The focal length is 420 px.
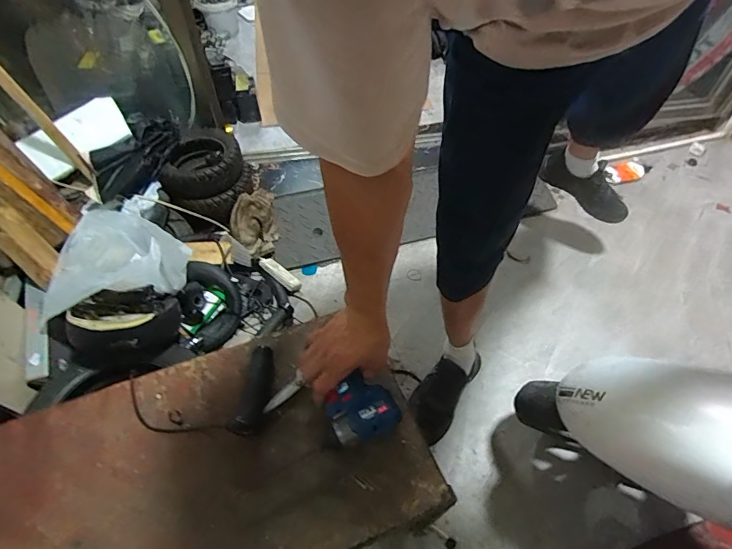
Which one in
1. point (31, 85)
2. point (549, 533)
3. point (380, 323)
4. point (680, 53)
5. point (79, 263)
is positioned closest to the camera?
point (380, 323)

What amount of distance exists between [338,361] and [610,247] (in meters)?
1.159

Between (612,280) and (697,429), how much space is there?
2.732 feet

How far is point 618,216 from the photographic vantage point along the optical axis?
47.20 inches

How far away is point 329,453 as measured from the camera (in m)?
0.592

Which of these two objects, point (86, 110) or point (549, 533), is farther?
point (86, 110)

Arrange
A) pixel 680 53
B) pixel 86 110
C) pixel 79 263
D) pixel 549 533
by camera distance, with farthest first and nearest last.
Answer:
pixel 86 110, pixel 79 263, pixel 549 533, pixel 680 53

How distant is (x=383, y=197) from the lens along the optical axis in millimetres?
459

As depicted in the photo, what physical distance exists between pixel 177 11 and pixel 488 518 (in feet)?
4.877

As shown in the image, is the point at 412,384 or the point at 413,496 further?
the point at 412,384

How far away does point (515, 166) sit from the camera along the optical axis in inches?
24.59

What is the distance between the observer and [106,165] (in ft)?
3.638

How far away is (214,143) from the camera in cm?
133.1

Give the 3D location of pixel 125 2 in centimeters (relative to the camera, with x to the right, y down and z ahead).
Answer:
(-126.2, -143.0, 219.0)

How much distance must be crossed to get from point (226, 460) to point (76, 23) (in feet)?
7.329

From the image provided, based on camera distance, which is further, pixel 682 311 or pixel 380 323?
pixel 682 311

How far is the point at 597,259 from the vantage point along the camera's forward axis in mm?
1307

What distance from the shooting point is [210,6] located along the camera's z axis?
82.22 inches

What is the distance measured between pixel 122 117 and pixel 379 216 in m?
1.144

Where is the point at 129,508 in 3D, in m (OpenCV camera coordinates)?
(-0.316, 0.314, 0.558)

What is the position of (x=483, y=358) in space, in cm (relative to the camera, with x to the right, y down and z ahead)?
(30.8, 22.1, 109.8)

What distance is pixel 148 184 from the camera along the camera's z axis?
1.180 meters

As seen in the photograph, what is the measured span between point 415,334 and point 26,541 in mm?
847
